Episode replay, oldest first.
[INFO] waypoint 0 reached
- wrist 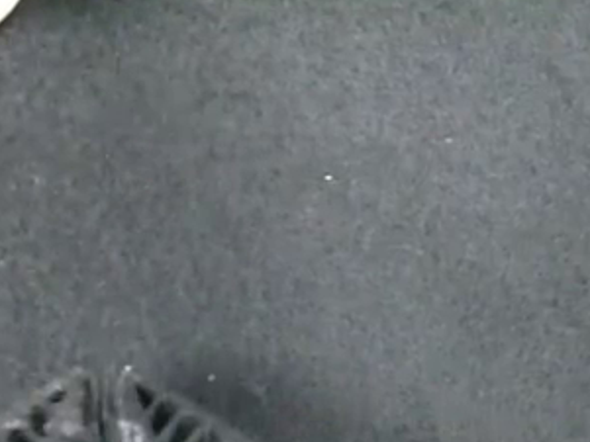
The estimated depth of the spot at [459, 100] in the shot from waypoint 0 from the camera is 0.167 m.
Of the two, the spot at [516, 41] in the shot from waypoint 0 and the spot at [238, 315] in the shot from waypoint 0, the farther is the spot at [516, 41] in the shot from waypoint 0.
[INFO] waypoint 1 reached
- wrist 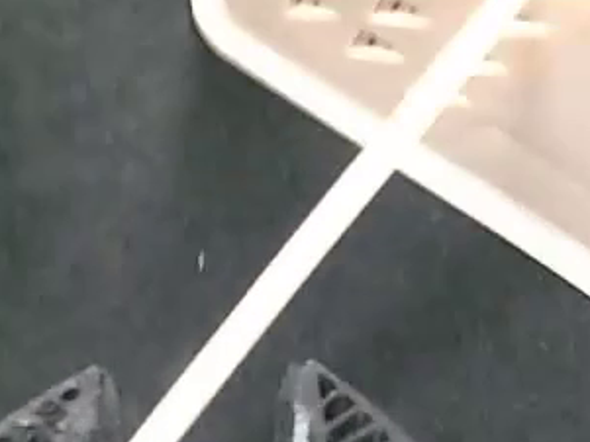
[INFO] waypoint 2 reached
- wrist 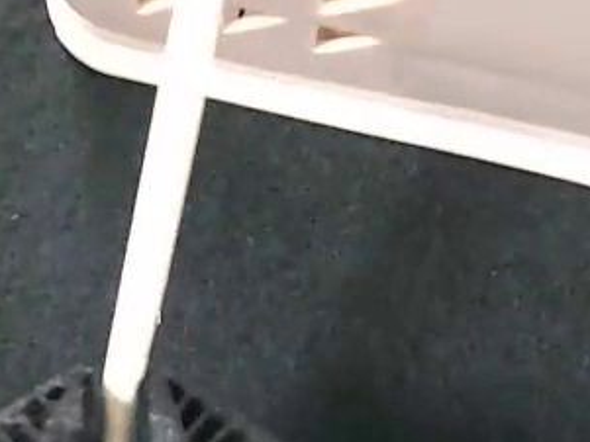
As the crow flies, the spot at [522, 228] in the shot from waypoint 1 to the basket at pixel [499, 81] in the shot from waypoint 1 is 0.049 m.
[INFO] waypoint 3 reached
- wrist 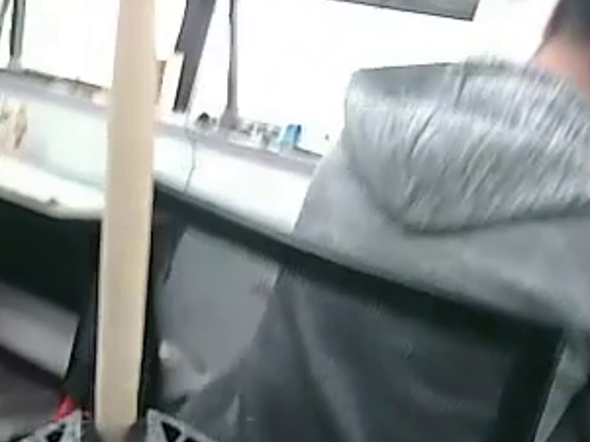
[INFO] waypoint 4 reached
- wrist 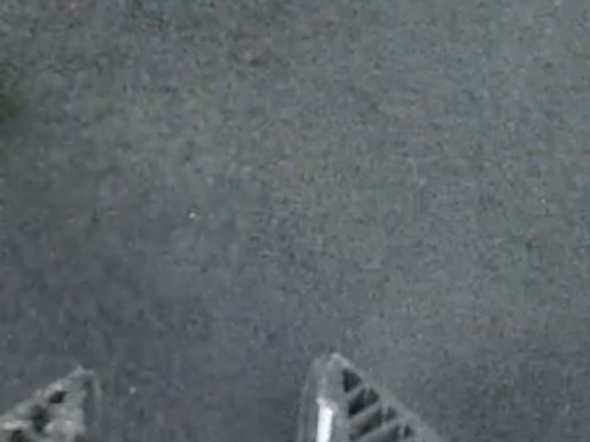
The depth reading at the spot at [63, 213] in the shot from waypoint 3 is 2.115 m.
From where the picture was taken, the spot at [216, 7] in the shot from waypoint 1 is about 0.205 m away.
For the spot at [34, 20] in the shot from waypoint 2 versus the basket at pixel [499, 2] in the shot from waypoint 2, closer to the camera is the basket at pixel [499, 2] in the shot from waypoint 2.
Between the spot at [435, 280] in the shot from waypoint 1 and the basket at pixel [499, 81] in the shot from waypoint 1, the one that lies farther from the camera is the spot at [435, 280] in the shot from waypoint 1.
